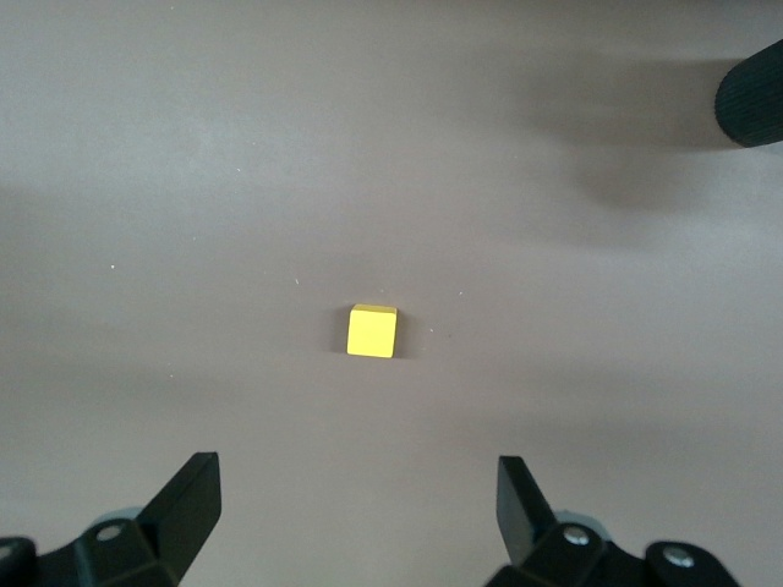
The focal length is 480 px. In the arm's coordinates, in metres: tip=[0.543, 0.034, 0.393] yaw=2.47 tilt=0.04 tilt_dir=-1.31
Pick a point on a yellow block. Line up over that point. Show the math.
Yellow block: at (373, 323)
Spot straight below the gripper: (392, 321)
Offset right in the image ≈ -0.020 m
Offset up in the image ≈ -0.002 m
Image right, in the arm's axes = (cos(yaw), sin(yaw)) = (cos(2.47), sin(2.47)) = (-0.783, 0.622)
Image up, in the arm's axes = (-sin(yaw), cos(yaw)) = (-0.622, -0.783)
Move = offset right × image right + offset up × image up = -0.020 × (-0.783, 0.622) + (-0.002) × (-0.622, -0.783) = (0.017, -0.011) m
Goal = tip + move = (0.543, 0.034) + (0.017, -0.011) = (0.560, 0.023) m
Distance to move = √(0.017² + (-0.011)²) = 0.02025 m
Lined up before the move (within 0.02 m)? 0.02025 ≥ 0.02, so no
